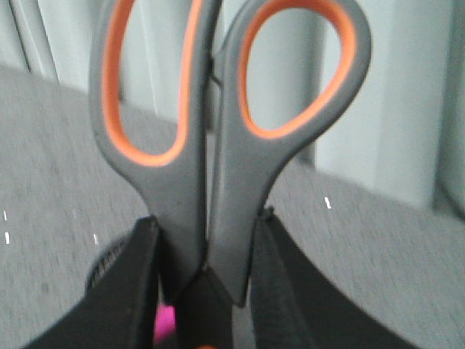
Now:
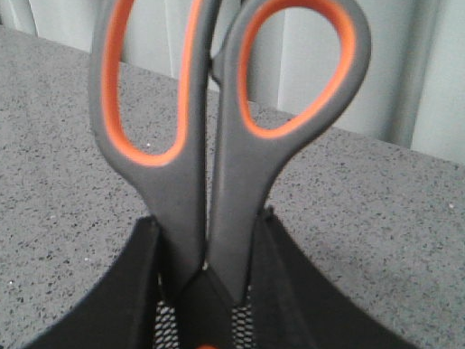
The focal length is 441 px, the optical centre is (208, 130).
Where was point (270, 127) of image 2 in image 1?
hidden
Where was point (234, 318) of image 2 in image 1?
moved
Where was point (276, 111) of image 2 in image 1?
hidden
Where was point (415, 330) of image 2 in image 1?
hidden
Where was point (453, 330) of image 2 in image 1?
hidden
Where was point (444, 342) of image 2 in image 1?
hidden
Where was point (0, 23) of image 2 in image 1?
[29, 69]
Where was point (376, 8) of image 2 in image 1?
[282, 75]
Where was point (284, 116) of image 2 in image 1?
hidden
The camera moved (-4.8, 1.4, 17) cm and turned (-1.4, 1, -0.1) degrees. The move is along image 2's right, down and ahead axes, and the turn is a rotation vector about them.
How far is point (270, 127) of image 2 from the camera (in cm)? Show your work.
Same point in image 1: hidden, so can't triangulate
Depth by eye ≈ 37.8 cm
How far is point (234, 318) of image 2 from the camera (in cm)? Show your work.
Same point in image 1: it moved, so can't triangulate
Depth by eye ≈ 12.1 cm
